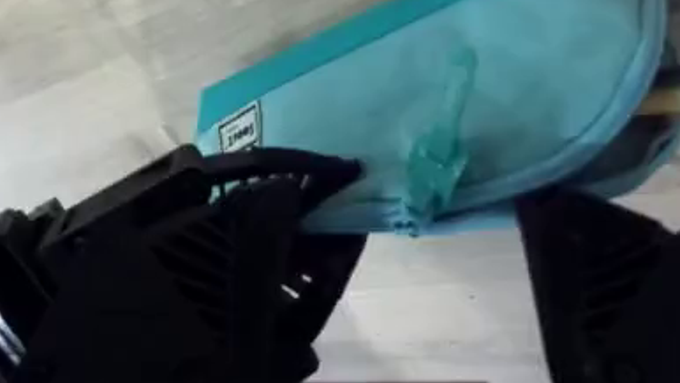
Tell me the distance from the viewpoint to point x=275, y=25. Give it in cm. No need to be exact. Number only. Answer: 31
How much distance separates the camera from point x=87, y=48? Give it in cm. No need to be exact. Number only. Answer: 39
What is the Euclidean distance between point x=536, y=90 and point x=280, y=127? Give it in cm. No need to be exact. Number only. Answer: 11
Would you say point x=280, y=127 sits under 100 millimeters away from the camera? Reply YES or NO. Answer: NO
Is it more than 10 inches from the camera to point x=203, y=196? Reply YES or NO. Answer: NO
